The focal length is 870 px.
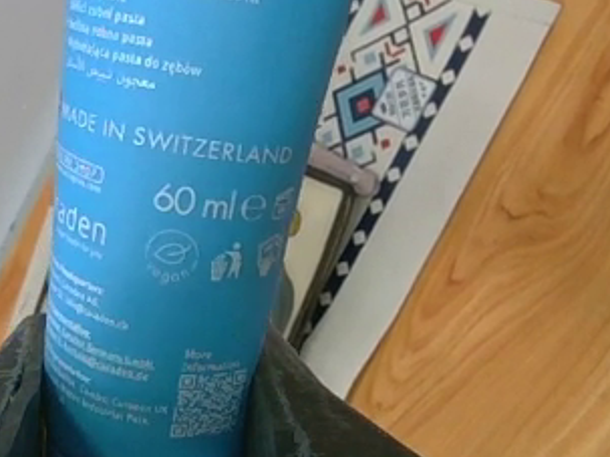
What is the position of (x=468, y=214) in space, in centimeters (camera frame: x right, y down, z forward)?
(7.5, -0.7, 43.2)

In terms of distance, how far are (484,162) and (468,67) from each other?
49mm

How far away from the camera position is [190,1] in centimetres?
9.1

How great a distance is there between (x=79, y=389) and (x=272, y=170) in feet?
0.121

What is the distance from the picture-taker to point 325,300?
0.466 metres

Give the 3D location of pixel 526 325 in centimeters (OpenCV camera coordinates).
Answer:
(9.5, 4.2, 40.4)

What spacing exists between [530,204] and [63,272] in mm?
335

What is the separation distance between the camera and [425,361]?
42.9 cm

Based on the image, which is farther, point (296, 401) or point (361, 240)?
point (361, 240)

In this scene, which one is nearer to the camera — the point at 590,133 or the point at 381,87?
the point at 590,133

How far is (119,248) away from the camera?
0.327 ft

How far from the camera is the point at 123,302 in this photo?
0.333 feet

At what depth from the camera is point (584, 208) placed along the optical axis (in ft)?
1.311

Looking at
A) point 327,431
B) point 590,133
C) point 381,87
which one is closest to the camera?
point 327,431

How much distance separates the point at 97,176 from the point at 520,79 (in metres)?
0.358

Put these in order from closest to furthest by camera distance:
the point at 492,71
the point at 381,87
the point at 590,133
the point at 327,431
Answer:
1. the point at 327,431
2. the point at 590,133
3. the point at 492,71
4. the point at 381,87

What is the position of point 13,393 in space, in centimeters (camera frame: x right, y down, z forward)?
(-3.4, 1.9, 9.8)

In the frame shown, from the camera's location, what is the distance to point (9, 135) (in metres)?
0.640

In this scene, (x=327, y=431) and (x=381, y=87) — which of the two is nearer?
(x=327, y=431)

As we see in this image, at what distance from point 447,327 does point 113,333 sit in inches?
13.24

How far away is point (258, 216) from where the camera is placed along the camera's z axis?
0.339 feet

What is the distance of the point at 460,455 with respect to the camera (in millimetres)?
410
